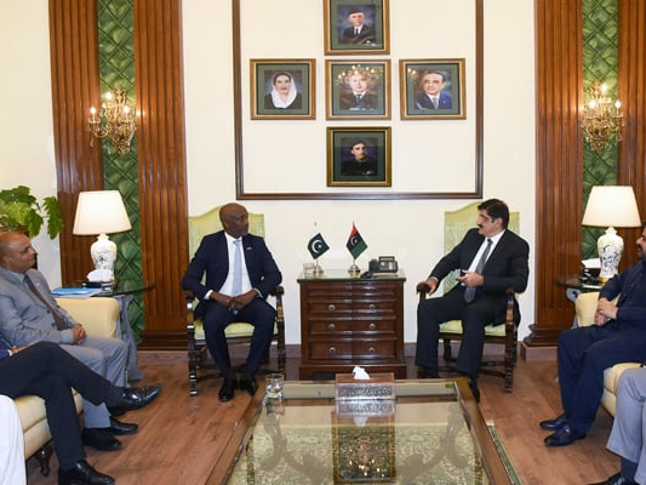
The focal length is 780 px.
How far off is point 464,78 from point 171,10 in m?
2.46

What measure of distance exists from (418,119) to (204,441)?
3145 mm

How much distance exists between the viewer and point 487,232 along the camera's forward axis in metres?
5.75

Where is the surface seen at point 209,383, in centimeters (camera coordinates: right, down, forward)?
(-87, 108, 595)

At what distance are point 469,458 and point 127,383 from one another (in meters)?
3.04

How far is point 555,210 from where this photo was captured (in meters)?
6.39

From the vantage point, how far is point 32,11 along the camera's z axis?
6.48 meters

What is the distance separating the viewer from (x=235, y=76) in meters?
6.43

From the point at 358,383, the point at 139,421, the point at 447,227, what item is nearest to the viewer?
the point at 358,383

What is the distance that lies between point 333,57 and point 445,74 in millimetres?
927

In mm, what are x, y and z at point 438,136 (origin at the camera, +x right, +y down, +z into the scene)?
(953, -877, 6405)

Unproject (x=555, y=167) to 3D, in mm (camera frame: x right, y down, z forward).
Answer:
(1922, -616, 6365)

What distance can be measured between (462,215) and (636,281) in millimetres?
1907

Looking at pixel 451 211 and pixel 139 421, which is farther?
pixel 451 211

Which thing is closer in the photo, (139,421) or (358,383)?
(358,383)

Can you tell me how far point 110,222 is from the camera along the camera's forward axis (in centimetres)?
592

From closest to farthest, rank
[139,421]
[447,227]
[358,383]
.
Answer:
[358,383]
[139,421]
[447,227]

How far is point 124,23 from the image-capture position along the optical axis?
651 cm

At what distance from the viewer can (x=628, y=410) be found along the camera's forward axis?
3.84 metres

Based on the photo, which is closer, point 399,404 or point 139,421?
point 399,404

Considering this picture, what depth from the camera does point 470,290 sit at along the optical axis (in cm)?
572

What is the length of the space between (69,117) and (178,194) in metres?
1.10

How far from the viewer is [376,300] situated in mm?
5904
